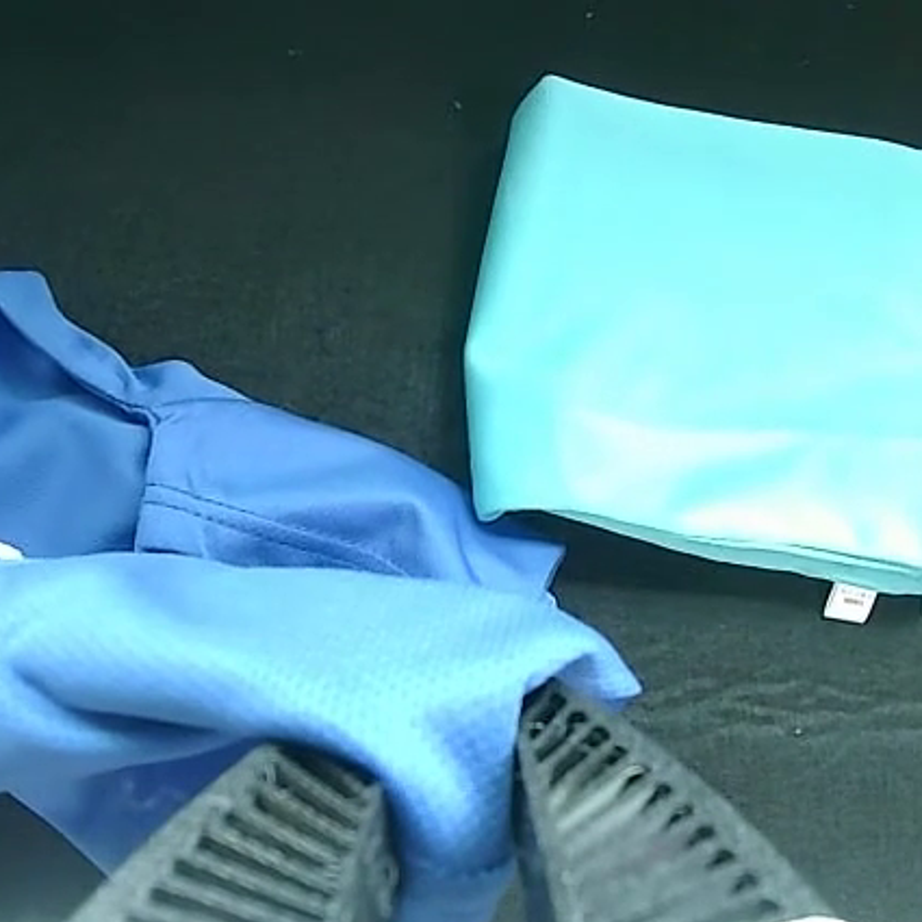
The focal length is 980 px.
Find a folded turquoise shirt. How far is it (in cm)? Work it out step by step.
Location: (745, 326)
Edge pixels: (707, 558), (786, 127)
Apparent span = sqrt((786 - 707)**2 + (558 - 127)**2) = 438 px
Real span ~ 14.4 cm
Distance = focal length * real span / apparent span = 980 * 14.4 / 438 = 32.2 cm
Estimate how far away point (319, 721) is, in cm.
10.7
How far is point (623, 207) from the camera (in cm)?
31.2
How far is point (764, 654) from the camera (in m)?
0.313
